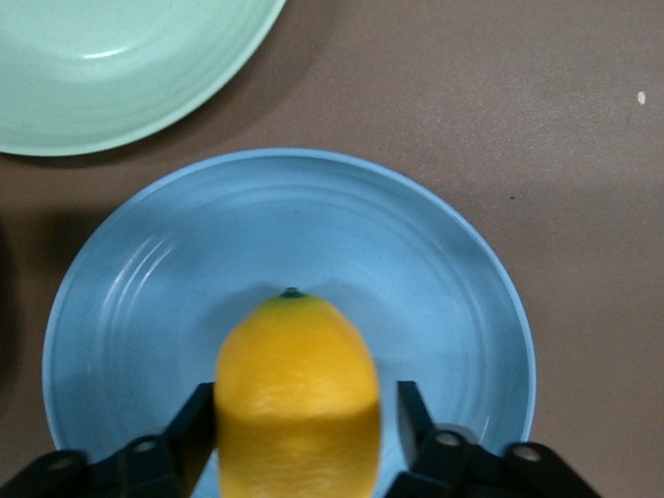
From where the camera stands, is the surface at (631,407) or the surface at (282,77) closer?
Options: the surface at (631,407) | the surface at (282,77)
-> the surface at (282,77)
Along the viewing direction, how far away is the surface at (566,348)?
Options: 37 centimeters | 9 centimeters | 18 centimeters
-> 18 centimeters
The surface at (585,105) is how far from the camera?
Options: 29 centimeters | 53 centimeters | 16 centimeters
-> 16 centimeters
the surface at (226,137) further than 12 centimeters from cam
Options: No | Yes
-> Yes
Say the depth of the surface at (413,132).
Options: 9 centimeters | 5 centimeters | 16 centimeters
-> 16 centimeters
